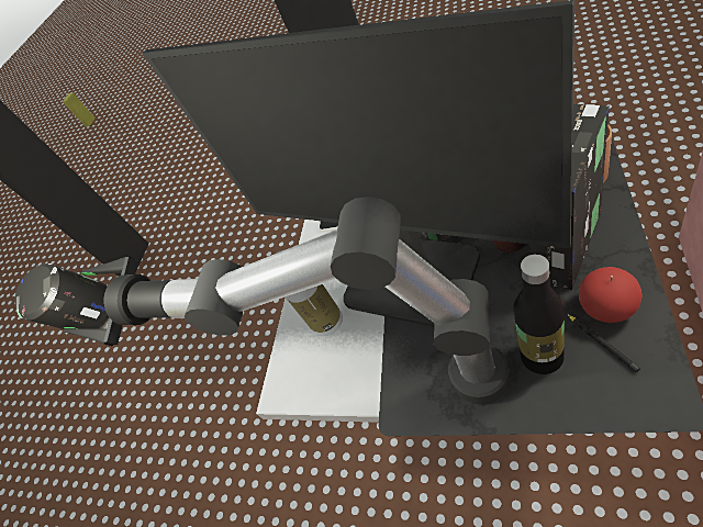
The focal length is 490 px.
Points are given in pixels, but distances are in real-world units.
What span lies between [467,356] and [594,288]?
0.217 metres

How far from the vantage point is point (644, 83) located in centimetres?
179.9

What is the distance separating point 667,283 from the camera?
133.5 cm

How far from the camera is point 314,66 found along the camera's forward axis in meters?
0.555

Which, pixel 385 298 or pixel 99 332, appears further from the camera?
pixel 385 298

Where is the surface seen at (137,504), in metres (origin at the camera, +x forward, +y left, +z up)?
(1.473, 0.644, -0.727)

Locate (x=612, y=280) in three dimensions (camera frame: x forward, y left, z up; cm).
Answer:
(67.5, -36.1, -2.4)

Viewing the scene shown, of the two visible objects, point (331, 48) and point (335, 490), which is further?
point (335, 490)

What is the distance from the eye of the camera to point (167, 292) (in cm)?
60.8

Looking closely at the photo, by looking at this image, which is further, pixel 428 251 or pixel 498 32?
pixel 428 251

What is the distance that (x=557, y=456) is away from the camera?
1.178m

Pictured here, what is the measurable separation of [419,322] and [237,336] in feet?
3.486

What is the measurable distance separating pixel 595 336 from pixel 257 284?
19.30 inches

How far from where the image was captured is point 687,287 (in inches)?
51.67

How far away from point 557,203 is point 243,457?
122.0cm

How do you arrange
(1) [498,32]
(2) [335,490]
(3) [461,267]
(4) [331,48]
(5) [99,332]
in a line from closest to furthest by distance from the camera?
(1) [498,32], (4) [331,48], (5) [99,332], (3) [461,267], (2) [335,490]

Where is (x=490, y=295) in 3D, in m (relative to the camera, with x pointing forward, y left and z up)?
(0.808, -0.230, -0.054)

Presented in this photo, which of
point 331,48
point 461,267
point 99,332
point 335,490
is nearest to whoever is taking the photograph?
point 331,48

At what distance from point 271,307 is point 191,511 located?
67.8cm

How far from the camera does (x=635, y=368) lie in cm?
66.1

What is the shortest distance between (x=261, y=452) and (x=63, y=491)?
28.19 inches

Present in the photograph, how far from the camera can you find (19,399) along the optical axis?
191.2cm

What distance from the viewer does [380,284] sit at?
49.8cm
